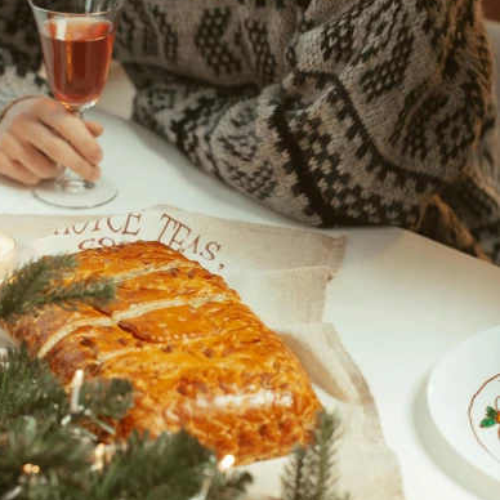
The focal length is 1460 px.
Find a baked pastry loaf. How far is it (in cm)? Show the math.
Pixel: (181, 353)
Endpoints: (52, 307), (312, 425)
Span in the image = sqrt((312 - 52)^2 + (425 - 307)^2) = 286 px
Real span ≈ 17.3 cm
Depth = focal length * real span / span in the image = 1460 * 17.3 / 286 = 88.3 cm
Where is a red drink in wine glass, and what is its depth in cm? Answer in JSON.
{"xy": [76, 70], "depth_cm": 107.5}
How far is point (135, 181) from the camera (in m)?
1.149
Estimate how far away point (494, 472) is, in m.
0.843
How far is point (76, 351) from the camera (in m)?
0.888
